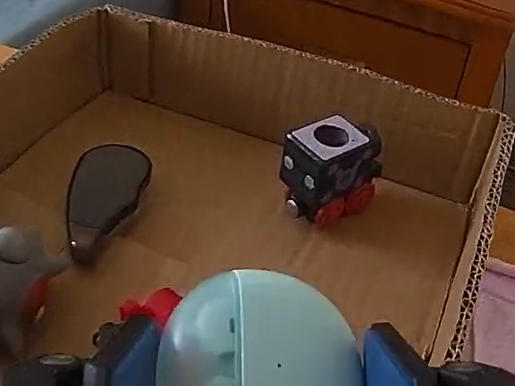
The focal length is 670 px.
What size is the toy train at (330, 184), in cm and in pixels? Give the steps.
Physical size ≈ 5.6 cm
Edge pixels: (330, 116), (330, 225)
Size in pixels = 225 - 116 = 109 px
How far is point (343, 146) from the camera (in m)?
0.313
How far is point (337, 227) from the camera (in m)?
0.341
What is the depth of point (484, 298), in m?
0.329
